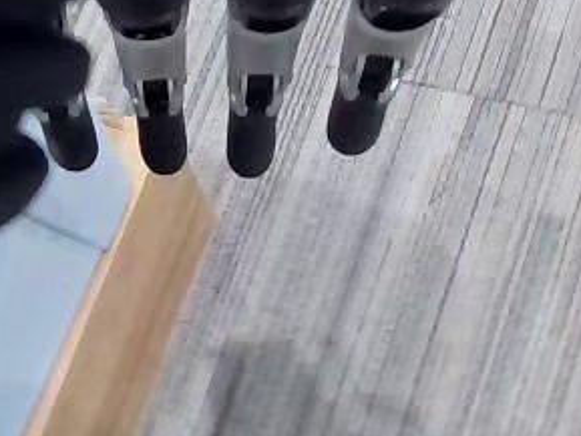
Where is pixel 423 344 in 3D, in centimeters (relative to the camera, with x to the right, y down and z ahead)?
(12.1, 12.1, 62.5)

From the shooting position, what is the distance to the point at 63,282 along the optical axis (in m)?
0.404

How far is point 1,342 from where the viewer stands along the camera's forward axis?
350mm

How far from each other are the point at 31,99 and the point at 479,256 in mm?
617

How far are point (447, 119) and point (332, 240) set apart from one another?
0.543ft

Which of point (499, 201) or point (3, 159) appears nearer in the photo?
point (3, 159)

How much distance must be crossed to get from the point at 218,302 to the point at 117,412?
6.23 inches

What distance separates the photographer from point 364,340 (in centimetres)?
62.9

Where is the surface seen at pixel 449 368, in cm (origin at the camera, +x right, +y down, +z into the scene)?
(14.3, 14.1, 61.7)

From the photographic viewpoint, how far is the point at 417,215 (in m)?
0.665

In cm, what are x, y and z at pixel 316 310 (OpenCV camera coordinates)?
(2.5, 9.3, 64.1)

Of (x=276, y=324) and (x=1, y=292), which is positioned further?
(x=276, y=324)

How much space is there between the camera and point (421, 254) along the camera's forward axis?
0.652m

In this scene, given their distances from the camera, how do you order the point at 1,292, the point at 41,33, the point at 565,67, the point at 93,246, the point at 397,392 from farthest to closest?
1. the point at 565,67
2. the point at 397,392
3. the point at 93,246
4. the point at 1,292
5. the point at 41,33

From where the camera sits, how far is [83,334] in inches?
17.43

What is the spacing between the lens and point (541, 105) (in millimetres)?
692

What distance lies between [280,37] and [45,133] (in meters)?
0.096

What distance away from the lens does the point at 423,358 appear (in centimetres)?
62.1

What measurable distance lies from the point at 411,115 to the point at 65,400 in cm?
45.0

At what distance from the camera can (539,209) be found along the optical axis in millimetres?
659

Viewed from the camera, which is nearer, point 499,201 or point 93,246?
point 93,246

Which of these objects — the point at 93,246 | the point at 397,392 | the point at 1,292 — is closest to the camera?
the point at 1,292

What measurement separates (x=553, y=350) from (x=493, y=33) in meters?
0.323
